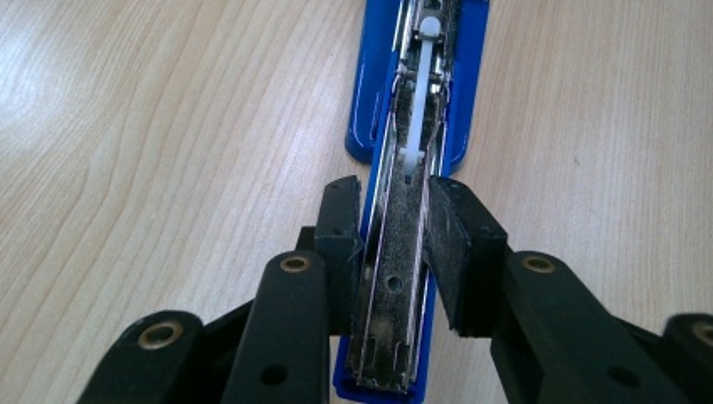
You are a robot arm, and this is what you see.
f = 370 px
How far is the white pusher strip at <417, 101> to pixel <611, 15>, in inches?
5.2 inches
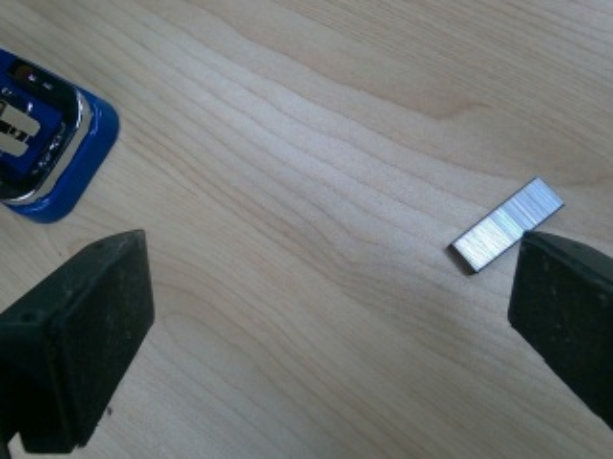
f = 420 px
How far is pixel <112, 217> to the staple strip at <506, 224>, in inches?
5.7 inches
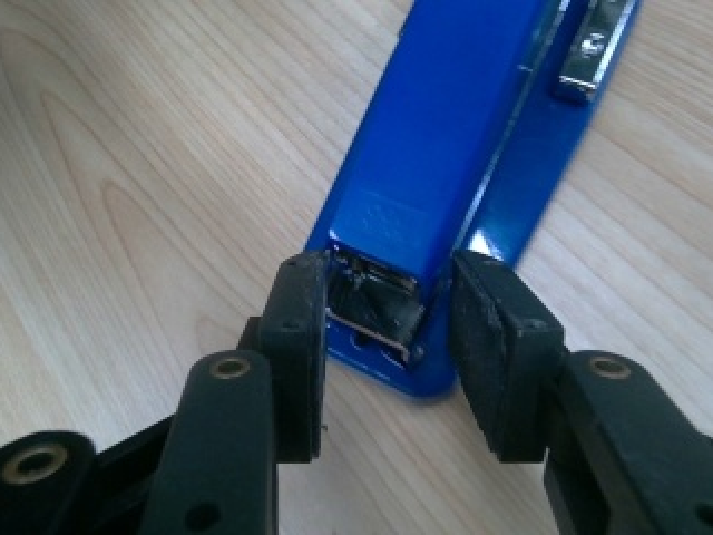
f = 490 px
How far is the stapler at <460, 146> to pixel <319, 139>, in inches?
2.4 inches
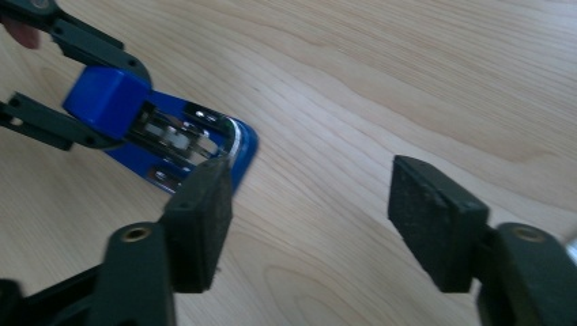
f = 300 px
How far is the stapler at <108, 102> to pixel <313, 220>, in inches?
4.2 inches
